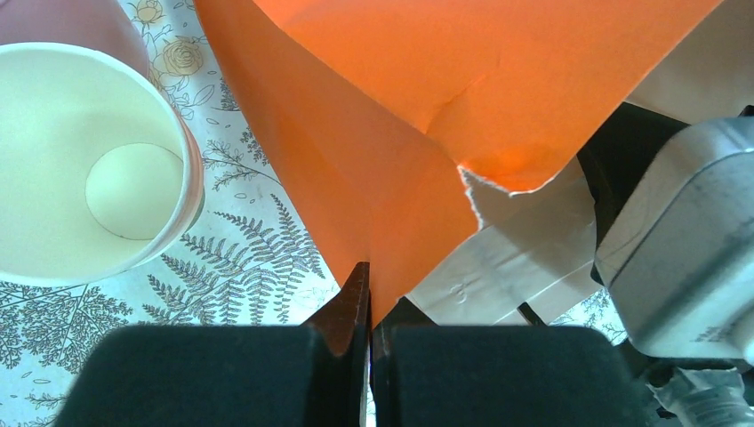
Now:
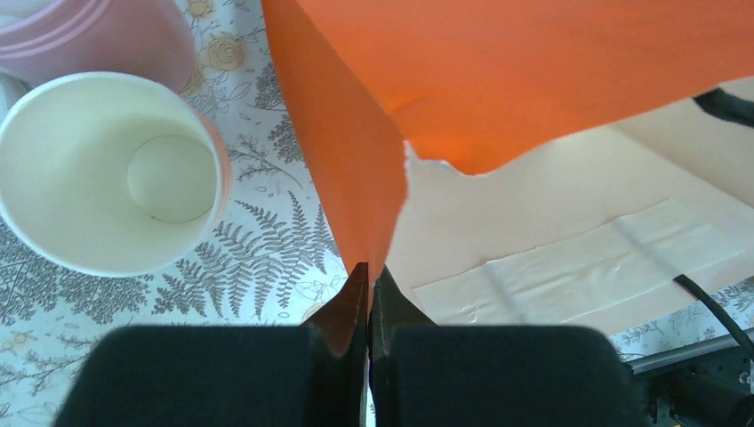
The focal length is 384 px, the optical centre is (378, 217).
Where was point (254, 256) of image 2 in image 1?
[244, 270]
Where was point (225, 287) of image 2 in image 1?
[215, 310]
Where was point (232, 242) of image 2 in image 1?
[216, 258]
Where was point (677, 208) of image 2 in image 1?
hidden
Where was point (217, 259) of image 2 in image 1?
[202, 279]
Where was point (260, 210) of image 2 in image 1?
[242, 219]
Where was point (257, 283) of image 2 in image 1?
[251, 299]
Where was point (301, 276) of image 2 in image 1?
[298, 284]
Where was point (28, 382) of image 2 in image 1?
out of view
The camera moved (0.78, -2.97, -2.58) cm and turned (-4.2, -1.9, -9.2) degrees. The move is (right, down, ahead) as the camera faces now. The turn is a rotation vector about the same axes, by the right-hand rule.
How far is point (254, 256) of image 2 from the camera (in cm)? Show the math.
Match in image 1: (244, 270)
Lens distortion: small
With the camera's turn undone = (244, 270) rotated by (4.2, 1.9, 9.2) degrees = (254, 221)
Shift in y = 221 - 256 = -35 px
Pixels from centre = 221 - 217 = 4 px
Depth = (focal length * move down - pixels from centre * move ahead) / shift = (384 * (-2.97) - 4 * (-2.58)) / (-35) = (-1140.48 - (-10.32)) / (-35) = -1130.16 / (-35) = 32.3 cm
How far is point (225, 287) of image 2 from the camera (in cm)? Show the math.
Match in image 1: (215, 310)
Lens distortion: small
With the camera's turn undone = (215, 310) rotated by (4.2, 1.9, 9.2) degrees = (222, 254)
Shift in y = 254 - 287 = -33 px
Pixels from centre = 254 - 217 = 37 px
Depth = (focal length * move down - pixels from centre * move ahead) / shift = (384 * (-2.97) - 37 * (-2.58)) / (-33) = (-1140.48 - (-95.46)) / (-33) = -1045.02 / (-33) = 31.7 cm
